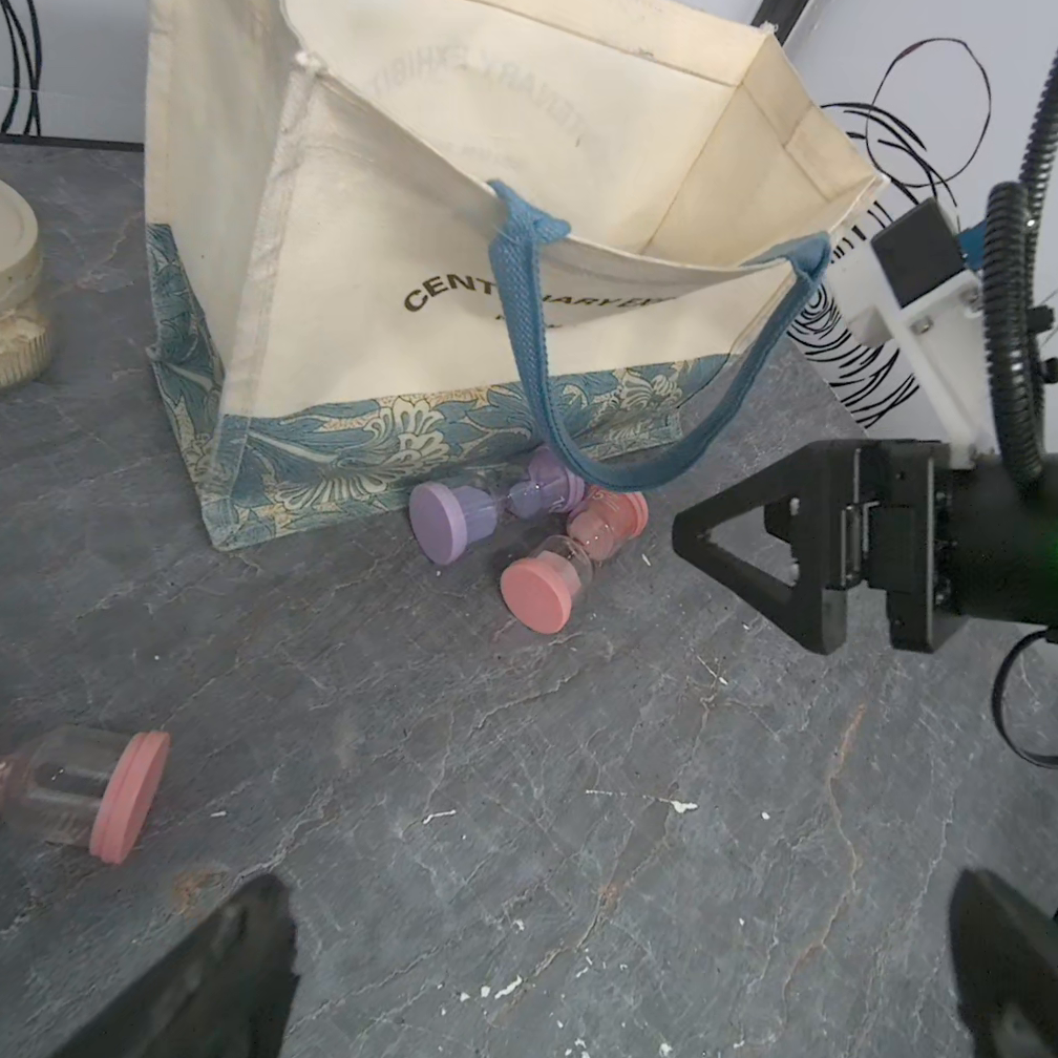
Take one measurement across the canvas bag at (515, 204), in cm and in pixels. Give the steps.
Real size ≈ 36.4 cm
Opposite edges: (146, 204), (868, 204)
Size in pixels = 868 - 146 = 722 px
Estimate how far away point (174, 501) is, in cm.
35.4
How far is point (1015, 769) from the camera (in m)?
0.530
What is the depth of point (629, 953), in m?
0.334
